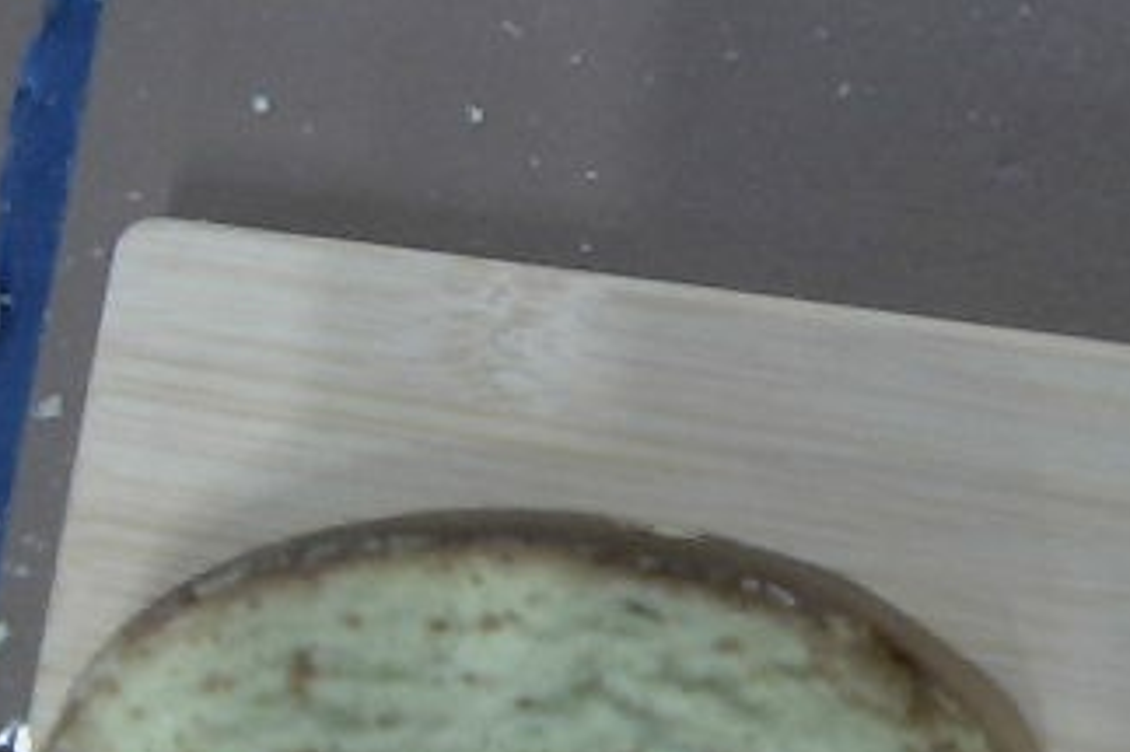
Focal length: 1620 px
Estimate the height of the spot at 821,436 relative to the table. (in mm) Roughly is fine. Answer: Approximately 15mm.
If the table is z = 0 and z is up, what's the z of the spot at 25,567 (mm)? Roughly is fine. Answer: Approximately 0mm.
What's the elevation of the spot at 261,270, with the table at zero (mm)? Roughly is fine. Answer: Approximately 15mm.
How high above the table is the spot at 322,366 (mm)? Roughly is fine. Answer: Approximately 15mm.
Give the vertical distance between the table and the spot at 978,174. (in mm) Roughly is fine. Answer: Approximately 0mm.
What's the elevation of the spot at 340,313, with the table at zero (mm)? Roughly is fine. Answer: Approximately 15mm.
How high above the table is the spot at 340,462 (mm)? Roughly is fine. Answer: Approximately 15mm.
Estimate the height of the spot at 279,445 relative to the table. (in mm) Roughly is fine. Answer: Approximately 15mm.
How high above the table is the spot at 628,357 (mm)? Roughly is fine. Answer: Approximately 15mm.
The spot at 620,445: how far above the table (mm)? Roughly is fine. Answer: Approximately 15mm.
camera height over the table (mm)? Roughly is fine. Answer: Approximately 190mm.
